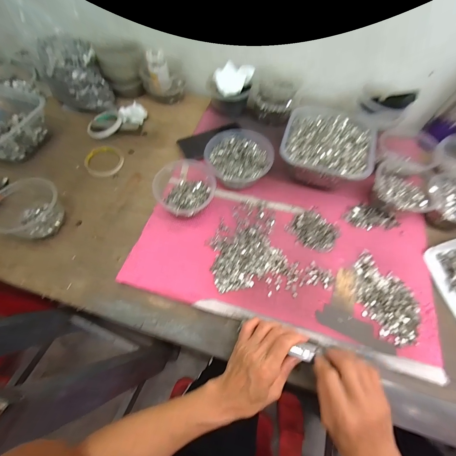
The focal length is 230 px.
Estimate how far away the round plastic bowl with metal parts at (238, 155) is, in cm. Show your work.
Edge pixels: (203, 157), (274, 157)
Physical span ≈ 15.0 cm
Span in pixels = 274 - 203 = 71 px
Distance = focal length · physical span / span in pixels = 230 · 15.0 / 71 = 48.6 cm
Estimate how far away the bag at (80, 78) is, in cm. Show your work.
Edge pixels: (56, 34), (92, 113)
Physical span ≈ 21.5 cm
Span in pixels = √((92 - 56)² + (113 - 34)²) = 87 px
Distance = focal length · physical span / span in pixels = 230 · 21.5 / 87 = 56.8 cm
